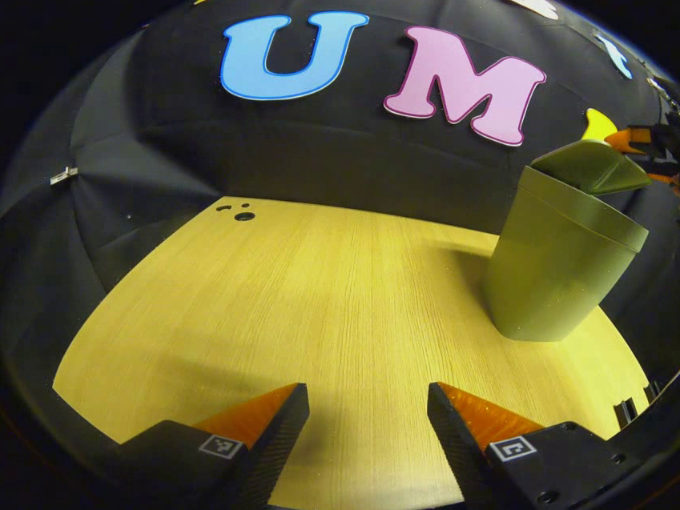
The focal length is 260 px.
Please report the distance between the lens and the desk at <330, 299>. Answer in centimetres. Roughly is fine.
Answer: 39
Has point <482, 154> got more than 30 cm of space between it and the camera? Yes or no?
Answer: Yes
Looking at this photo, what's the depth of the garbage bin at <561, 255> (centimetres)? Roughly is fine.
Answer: 24
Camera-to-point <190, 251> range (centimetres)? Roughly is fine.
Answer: 46
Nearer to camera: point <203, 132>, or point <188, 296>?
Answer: point <188, 296>
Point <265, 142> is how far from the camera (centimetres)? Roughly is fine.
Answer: 56
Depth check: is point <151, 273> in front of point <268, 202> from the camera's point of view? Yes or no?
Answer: Yes
